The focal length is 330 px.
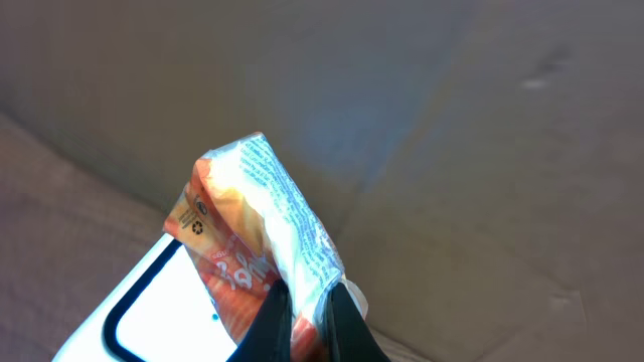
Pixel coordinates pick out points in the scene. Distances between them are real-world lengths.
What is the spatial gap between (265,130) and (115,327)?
0.456 ft

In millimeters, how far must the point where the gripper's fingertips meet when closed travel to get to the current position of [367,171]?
126

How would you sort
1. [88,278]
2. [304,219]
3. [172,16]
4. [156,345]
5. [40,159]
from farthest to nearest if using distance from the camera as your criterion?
1. [40,159]
2. [88,278]
3. [172,16]
4. [156,345]
5. [304,219]

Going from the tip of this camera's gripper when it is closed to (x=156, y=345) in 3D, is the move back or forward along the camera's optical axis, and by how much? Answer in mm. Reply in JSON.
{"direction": "forward", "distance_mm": 60}

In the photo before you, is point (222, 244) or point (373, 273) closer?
point (222, 244)

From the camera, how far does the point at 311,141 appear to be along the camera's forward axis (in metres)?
0.215

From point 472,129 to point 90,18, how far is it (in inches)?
10.70

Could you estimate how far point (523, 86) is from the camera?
0.511 ft

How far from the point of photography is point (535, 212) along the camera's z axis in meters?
0.184

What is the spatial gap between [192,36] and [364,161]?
0.449ft

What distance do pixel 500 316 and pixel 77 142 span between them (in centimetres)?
39.5

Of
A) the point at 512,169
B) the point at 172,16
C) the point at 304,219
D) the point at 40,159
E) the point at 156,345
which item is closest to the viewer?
the point at 304,219

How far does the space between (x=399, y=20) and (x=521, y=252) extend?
155 mm

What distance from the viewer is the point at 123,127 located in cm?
27.7

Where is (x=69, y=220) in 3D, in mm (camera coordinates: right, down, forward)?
(-202, 33, 261)

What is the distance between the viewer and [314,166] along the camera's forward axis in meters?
0.223

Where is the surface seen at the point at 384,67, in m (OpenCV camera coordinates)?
(0.035, -0.060, 0.175)

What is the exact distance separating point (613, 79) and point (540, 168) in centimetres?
4.9

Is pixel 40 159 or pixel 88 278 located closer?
pixel 88 278

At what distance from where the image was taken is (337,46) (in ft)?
0.587

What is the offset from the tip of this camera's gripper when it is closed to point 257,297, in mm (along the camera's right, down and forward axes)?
(-18, 0, 3)

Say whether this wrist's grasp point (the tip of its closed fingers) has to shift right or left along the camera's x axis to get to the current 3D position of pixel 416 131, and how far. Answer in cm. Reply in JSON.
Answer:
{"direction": "right", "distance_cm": 5.5}

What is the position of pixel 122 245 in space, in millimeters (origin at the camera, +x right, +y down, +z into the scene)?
(-158, 53, 260)

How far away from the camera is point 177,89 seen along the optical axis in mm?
236

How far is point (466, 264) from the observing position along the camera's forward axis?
219mm

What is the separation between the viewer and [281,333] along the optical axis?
65mm

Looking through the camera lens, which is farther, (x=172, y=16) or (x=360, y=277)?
(x=360, y=277)
